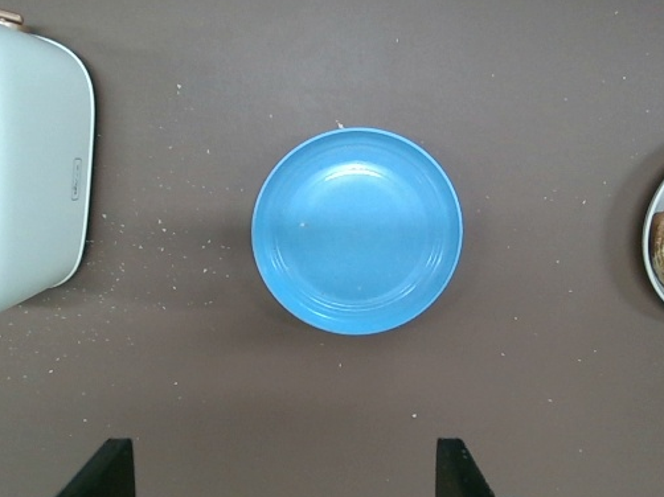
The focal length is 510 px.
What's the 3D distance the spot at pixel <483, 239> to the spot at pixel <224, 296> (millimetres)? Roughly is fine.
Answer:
265
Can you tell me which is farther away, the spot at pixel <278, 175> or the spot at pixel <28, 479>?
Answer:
spot at pixel <28, 479>
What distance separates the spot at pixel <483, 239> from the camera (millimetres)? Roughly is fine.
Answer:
513
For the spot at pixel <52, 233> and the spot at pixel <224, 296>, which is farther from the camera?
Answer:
spot at pixel <224, 296>
